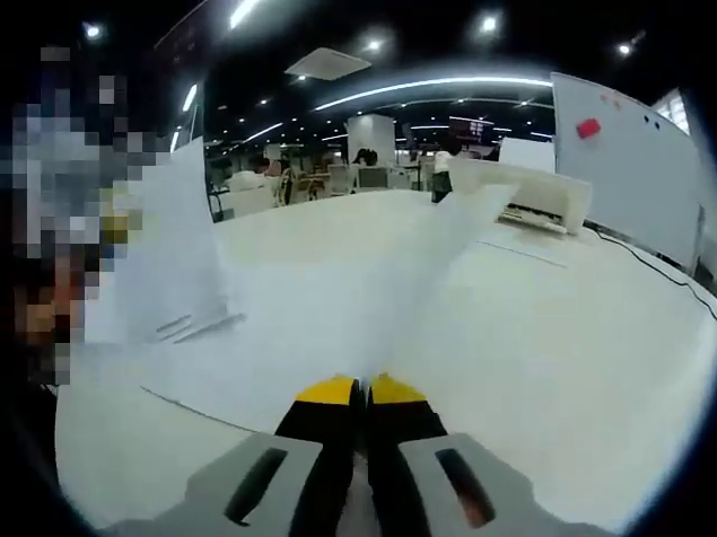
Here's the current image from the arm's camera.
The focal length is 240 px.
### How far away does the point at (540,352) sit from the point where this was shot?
125 mm

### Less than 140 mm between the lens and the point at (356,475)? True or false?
true

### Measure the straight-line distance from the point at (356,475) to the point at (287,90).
4736 mm

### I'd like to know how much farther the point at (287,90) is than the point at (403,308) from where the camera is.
3050 mm

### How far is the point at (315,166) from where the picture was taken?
4952 mm

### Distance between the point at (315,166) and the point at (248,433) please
5494 mm

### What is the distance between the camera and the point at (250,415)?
98 mm

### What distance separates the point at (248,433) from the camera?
87 mm

